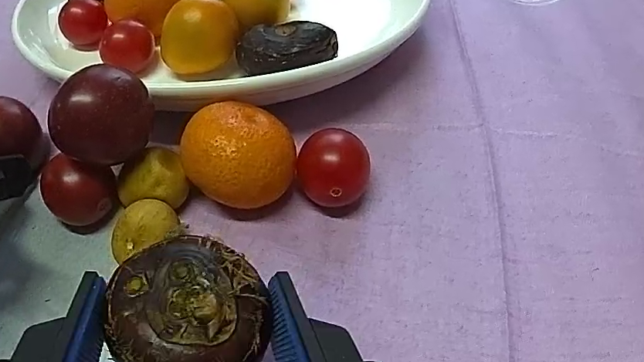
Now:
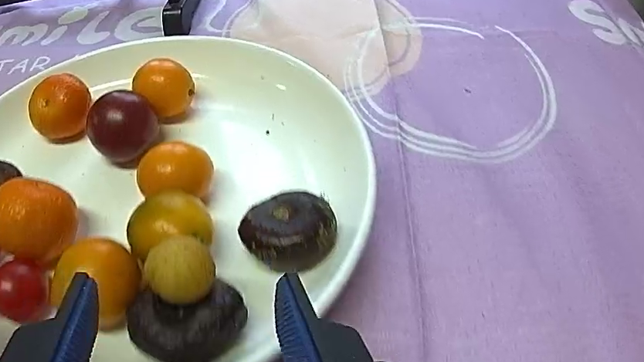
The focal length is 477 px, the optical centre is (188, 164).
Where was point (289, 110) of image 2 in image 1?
out of view
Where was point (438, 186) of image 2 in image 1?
[478, 11]
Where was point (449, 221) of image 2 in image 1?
[489, 31]
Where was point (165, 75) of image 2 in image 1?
out of view
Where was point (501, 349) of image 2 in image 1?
[542, 110]
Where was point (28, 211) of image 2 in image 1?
out of view
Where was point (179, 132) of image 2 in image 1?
out of view
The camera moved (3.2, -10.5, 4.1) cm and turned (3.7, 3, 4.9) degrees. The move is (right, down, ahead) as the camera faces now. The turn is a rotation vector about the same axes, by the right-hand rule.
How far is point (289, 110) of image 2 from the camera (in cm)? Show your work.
Same point in image 1: out of view, so can't triangulate
Estimated depth ≈ 27.4 cm
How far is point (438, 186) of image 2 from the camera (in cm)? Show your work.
Same point in image 1: (478, 11)
Lens distortion: too large to triangulate
Estimated depth ≈ 22.0 cm
